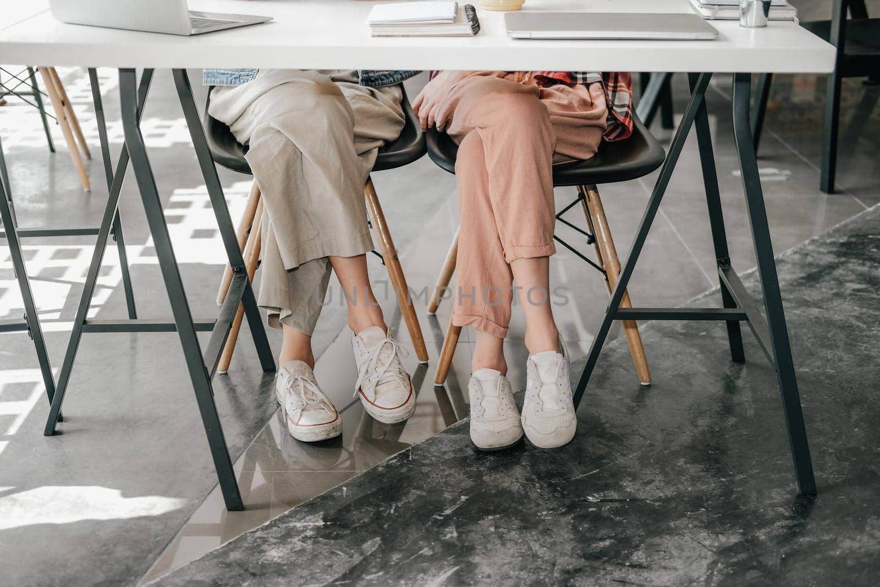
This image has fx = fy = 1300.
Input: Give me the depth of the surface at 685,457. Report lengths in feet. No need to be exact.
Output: 7 ft
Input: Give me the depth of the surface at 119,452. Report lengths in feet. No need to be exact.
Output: 8 ft
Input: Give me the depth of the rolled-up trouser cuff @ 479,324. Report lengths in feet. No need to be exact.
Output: 8 ft
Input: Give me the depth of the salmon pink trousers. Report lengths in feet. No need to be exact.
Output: 7 ft
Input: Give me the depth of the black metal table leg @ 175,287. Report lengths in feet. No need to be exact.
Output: 7 ft
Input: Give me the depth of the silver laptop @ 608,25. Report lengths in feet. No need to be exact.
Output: 6 ft
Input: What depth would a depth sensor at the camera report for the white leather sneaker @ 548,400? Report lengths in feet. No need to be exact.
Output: 7 ft
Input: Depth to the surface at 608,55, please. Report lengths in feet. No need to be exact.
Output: 6 ft
